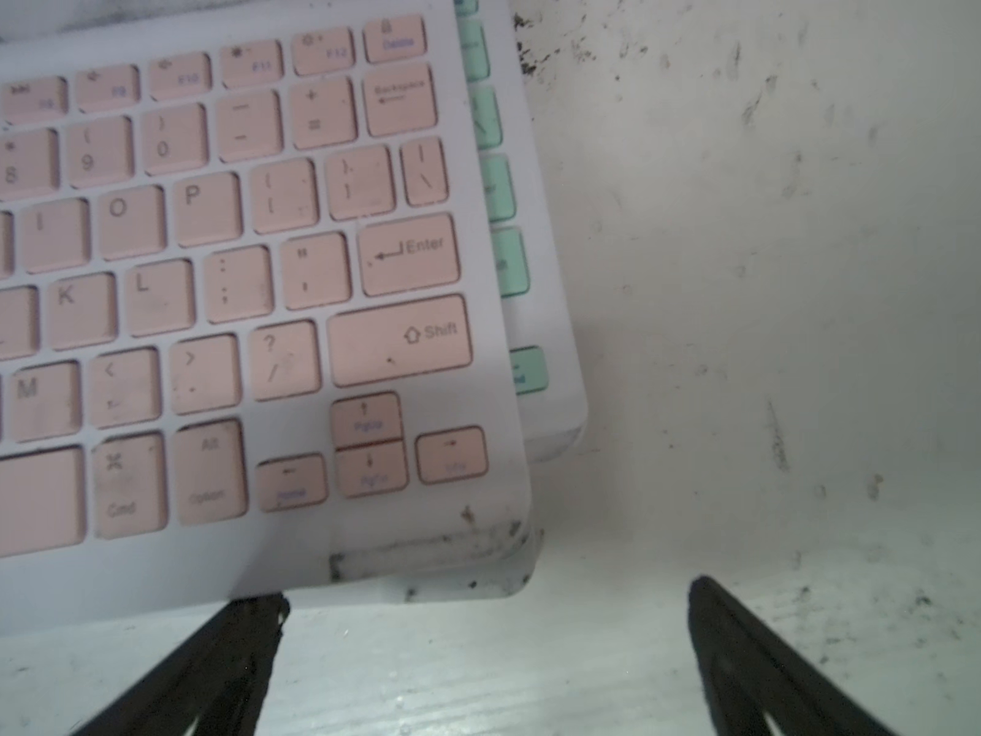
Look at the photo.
To point straight at the green keypad at pixel (x=495, y=167), the robot's hand shifts in its camera picture up.
In the end effector's own frame, reaching the mint-green keypad at pixel (x=507, y=238) takes a move of 1 cm right, 7 cm up and 4 cm forward.
The green keypad at pixel (x=495, y=167) lies ahead of the gripper tips, along the gripper axis, by 5 cm.
